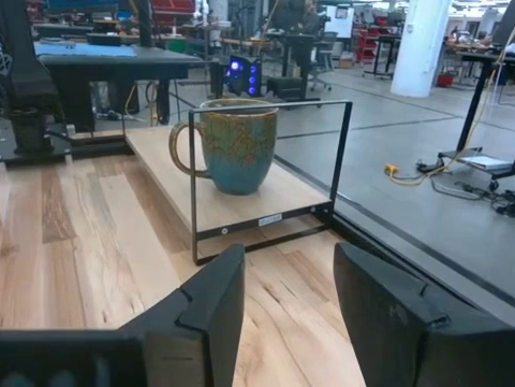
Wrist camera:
### Rotating the picture 90 degrees counterclockwise, which would sit farther left, the black frame bar seen at <321, 210> or the speckled olive-and-teal glazed mug seen at <237, 132>?
the speckled olive-and-teal glazed mug

### Suppose you tipped the photo onto its side so its top edge faced right. Which of the black frame bar seen at <321, 210> or the speckled olive-and-teal glazed mug seen at <237, 132> would sit nearer the right edge?
the speckled olive-and-teal glazed mug

### If one person said the speckled olive-and-teal glazed mug seen at <237, 132> is left of the black frame bar seen at <321, 210> and another said the black frame bar seen at <321, 210> is left of the speckled olive-and-teal glazed mug seen at <237, 132>, which claim would be right, the second claim or the first claim?
the first claim

### If the black frame bar seen at <321, 210> tows the speckled olive-and-teal glazed mug seen at <237, 132> behind it, which way is the pair heading in the image, left or right?
right

